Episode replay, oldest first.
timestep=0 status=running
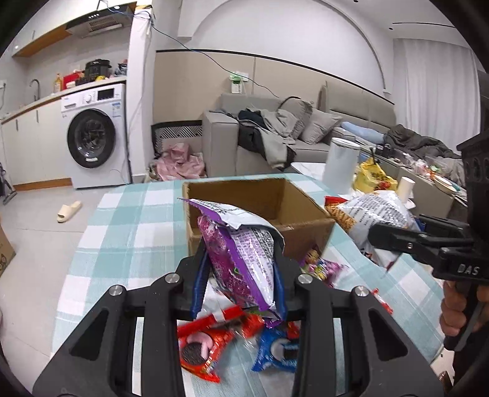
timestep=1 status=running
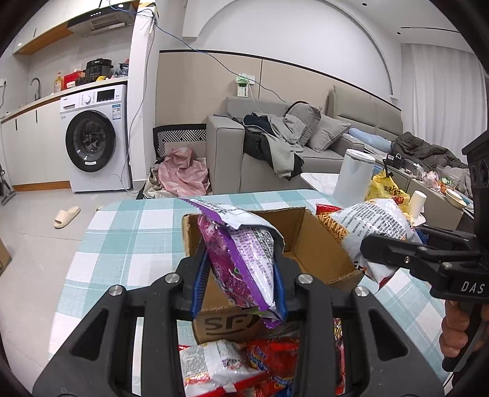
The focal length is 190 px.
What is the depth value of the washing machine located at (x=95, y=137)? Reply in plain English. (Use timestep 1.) About 111.4 cm from the camera.
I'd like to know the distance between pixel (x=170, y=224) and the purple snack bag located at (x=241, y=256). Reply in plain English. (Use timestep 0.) Best guess: 33.2 cm.
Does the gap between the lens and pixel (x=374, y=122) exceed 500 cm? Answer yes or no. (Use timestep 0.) no
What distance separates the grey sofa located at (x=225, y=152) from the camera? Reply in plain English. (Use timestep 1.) Its depth is about 122.9 cm.
